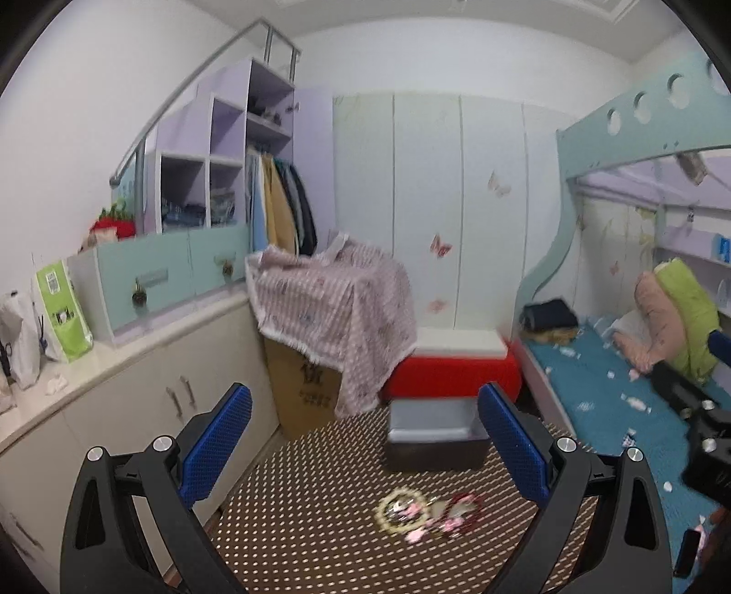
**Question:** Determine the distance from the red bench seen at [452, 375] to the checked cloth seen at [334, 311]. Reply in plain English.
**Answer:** Straight-line distance, the red bench seen at [452, 375] to the checked cloth seen at [334, 311]: 31.6 in.

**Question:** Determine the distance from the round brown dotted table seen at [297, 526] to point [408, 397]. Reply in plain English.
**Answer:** Straight-line distance, the round brown dotted table seen at [297, 526] to point [408, 397]: 51.7 in.

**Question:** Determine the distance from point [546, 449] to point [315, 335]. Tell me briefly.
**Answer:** Straight-line distance, point [546, 449] to point [315, 335]: 38.6 in.

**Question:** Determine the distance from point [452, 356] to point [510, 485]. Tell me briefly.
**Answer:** Straight-line distance, point [452, 356] to point [510, 485]: 45.8 in.

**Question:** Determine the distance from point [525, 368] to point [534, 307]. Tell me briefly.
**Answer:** Straight-line distance, point [525, 368] to point [534, 307]: 14.0 in.

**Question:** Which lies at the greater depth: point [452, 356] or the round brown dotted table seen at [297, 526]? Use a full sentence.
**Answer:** Comparing the round brown dotted table seen at [297, 526] and point [452, 356], the more distant object is point [452, 356].

